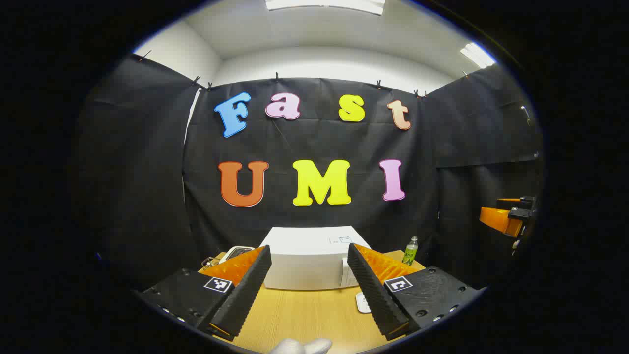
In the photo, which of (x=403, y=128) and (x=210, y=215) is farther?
(x=403, y=128)

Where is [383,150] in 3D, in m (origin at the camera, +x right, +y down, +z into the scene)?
(0.484, -0.230, 0.976)

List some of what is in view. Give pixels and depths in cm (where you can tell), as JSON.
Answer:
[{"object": "green bottle", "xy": [410, 250], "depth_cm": 58.0}, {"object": "toaster", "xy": [236, 252]}, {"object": "white microwave oven", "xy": [309, 263], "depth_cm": 48.3}, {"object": "wooden table", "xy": [304, 314]}]

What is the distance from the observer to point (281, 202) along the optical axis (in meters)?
0.91

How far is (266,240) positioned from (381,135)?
0.99 m

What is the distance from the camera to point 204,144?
2.702 ft

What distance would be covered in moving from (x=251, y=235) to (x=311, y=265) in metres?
0.52

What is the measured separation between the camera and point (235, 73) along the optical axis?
925mm

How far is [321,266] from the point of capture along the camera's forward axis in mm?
484

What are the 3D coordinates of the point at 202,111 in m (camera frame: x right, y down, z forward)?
(-0.788, -0.563, 0.819)

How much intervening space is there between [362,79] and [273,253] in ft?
4.72

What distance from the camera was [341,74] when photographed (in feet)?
3.25

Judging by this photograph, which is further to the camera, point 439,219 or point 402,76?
point 402,76

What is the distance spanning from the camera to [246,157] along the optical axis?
90.0 centimetres

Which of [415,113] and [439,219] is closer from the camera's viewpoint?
[439,219]

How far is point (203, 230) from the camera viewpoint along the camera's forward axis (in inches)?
31.48

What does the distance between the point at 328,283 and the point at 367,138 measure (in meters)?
0.97

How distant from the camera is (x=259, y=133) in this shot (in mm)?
922
